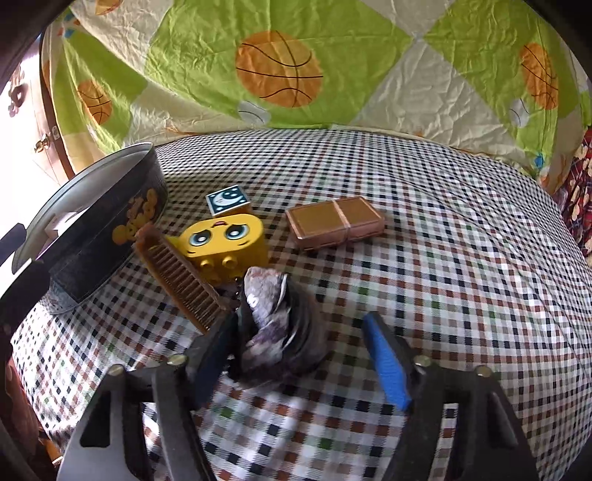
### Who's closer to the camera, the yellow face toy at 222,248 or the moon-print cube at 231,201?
yellow face toy

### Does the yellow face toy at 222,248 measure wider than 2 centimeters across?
Yes

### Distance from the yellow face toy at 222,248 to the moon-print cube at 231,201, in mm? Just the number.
55

